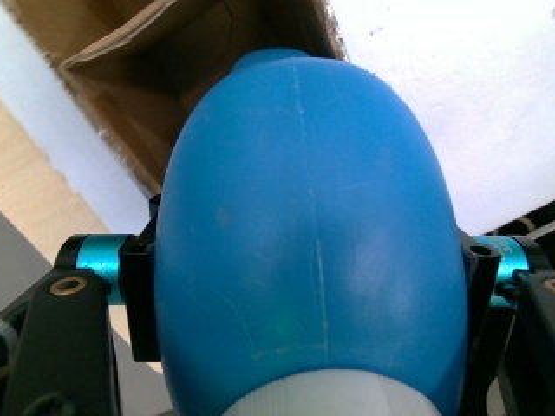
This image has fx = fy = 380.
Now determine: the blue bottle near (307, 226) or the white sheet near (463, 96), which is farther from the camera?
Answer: The white sheet.
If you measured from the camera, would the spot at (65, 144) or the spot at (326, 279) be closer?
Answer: The spot at (326, 279).
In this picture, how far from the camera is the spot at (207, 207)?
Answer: 2.8 inches.
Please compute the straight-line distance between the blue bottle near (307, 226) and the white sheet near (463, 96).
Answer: 12.3 inches.
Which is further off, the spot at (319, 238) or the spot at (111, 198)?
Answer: The spot at (111, 198).
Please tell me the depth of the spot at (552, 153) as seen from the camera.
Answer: 13.7 inches.
